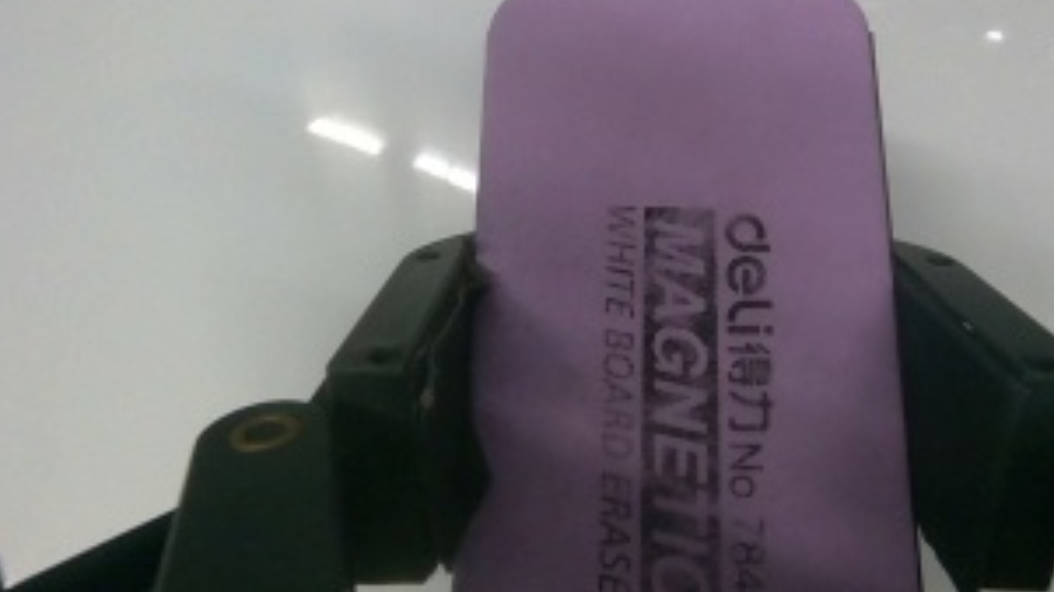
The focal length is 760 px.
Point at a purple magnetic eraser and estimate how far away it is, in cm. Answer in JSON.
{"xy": [688, 544], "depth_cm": 7.8}
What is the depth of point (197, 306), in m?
0.163
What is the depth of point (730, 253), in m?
0.085
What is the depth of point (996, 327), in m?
0.072
